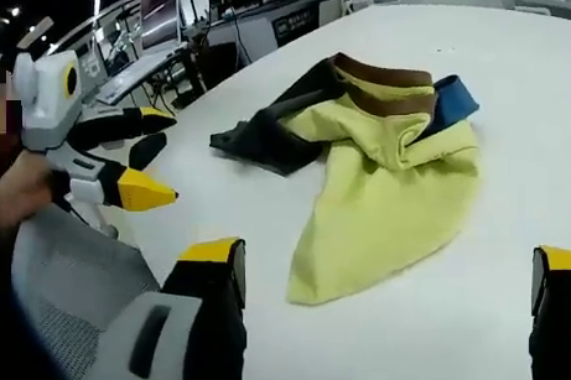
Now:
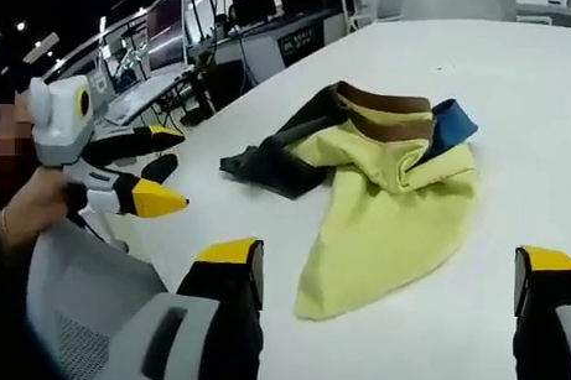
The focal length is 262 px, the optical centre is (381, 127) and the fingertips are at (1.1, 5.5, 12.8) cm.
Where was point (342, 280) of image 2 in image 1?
[337, 262]
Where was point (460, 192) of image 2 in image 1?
[462, 170]
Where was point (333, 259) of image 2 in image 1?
[328, 239]
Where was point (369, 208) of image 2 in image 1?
[366, 185]
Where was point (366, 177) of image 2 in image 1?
[363, 153]
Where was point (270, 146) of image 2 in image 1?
[262, 119]
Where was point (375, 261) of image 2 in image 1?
[373, 242]
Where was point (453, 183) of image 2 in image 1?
[455, 161]
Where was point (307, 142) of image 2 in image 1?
[302, 116]
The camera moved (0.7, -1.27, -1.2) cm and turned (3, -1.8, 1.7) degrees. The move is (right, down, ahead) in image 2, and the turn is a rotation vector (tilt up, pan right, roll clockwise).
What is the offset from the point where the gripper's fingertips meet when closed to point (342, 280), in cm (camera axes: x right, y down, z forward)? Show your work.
Match in image 1: (337, 262)
Lens distortion: too large to triangulate
Depth ≈ 18.4 cm
Right of the camera ≈ -3.2 cm
Down from the camera ≈ 12.4 cm
From the fingertips = (right, down, depth) - fingertips = (-3.2, 12.4, 18.4) - (1.1, 5.5, 12.8) = (-4.3, 6.9, 5.6) cm
Would the fingertips close on that exact spot? no
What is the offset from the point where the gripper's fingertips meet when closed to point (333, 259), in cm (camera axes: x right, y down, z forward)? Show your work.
Match in image 1: (328, 239)
Lens distortion: too large to triangulate
Depth ≈ 19.3 cm
Right of the camera ≈ -3.9 cm
Down from the camera ≈ 10.8 cm
From the fingertips = (right, down, depth) - fingertips = (-3.9, 10.8, 19.3) - (1.1, 5.5, 12.8) = (-5.0, 5.3, 6.5) cm
Would the fingertips close on that exact spot? no
